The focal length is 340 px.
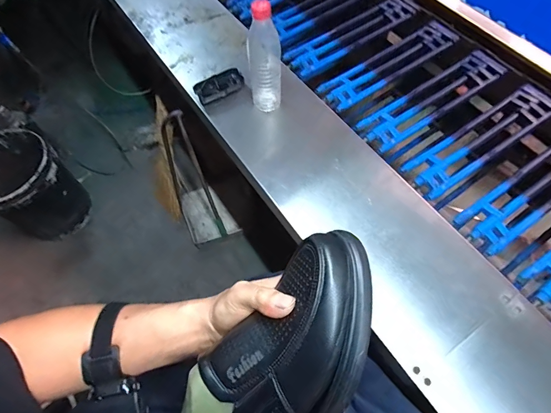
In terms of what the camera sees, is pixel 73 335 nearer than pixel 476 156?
Yes

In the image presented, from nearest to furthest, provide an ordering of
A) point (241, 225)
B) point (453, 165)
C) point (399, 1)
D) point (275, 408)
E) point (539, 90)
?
point (275, 408) → point (453, 165) → point (539, 90) → point (399, 1) → point (241, 225)

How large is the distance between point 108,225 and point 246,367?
1.515 metres

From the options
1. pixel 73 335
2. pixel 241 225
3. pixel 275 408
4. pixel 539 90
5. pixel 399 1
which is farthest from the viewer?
pixel 241 225

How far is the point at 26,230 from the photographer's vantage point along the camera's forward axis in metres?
1.524

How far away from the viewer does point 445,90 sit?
0.806m

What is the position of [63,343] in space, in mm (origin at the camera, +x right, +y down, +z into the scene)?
(-222, 143, 347)

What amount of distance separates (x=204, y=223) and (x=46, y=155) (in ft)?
2.039

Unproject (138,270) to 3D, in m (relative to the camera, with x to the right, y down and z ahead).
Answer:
(-0.639, 0.295, 1.553)

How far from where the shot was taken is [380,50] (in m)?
0.880

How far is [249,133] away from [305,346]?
0.640 m

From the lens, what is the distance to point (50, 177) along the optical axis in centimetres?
116.9

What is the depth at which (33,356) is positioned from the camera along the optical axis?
331 mm

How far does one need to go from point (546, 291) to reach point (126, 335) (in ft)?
2.229

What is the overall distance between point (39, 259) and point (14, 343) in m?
1.501

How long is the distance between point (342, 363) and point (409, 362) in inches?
12.51

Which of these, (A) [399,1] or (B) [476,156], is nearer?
(B) [476,156]

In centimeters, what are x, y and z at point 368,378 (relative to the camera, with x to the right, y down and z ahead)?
(14.4, 26.8, 52.9)

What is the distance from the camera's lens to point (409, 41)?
0.889 metres

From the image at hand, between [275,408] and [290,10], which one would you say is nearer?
[275,408]

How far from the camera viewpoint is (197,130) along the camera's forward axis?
1.370 meters

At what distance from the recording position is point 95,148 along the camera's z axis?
1610 millimetres

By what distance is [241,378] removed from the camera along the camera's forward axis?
28.0 cm
